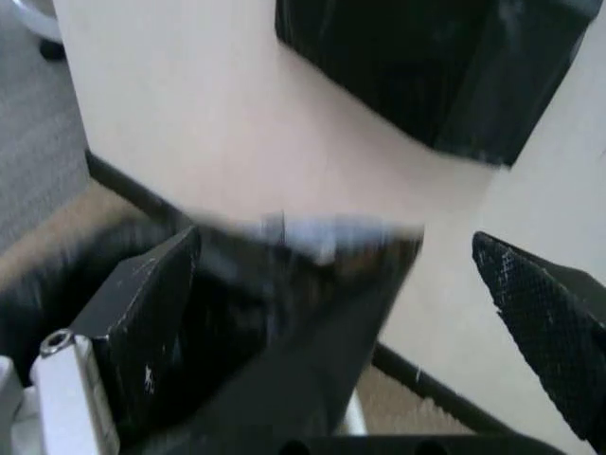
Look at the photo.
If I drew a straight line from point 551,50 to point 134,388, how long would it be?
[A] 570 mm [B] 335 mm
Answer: B
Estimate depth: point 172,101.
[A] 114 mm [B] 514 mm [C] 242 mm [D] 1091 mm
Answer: B
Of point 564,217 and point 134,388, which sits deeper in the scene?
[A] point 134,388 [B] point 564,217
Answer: B
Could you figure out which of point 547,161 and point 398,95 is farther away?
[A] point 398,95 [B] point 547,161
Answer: B
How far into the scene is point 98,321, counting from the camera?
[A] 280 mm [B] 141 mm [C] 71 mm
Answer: C
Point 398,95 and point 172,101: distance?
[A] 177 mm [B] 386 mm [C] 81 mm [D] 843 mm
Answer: B
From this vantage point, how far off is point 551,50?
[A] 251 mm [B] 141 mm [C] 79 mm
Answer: A
